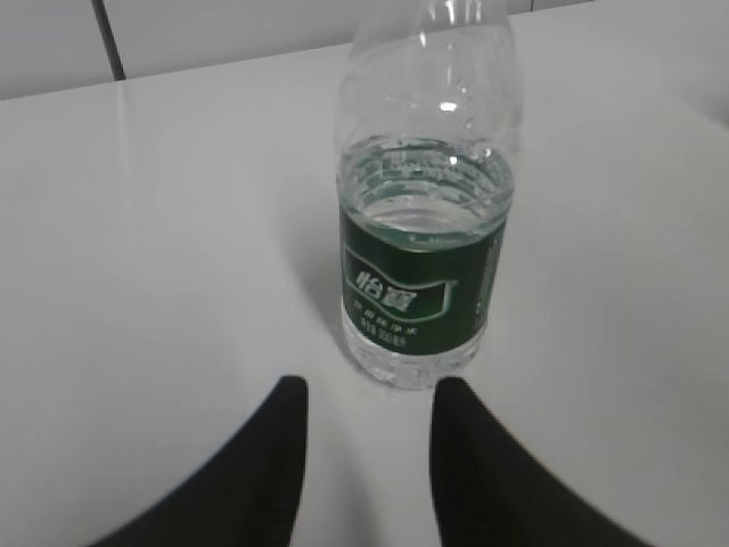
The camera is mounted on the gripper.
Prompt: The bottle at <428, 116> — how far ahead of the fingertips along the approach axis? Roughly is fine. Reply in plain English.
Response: The approach depth from the fingertips to the bottle at <428, 116> is about 12 in.

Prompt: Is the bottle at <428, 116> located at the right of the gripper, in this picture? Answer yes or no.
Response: yes

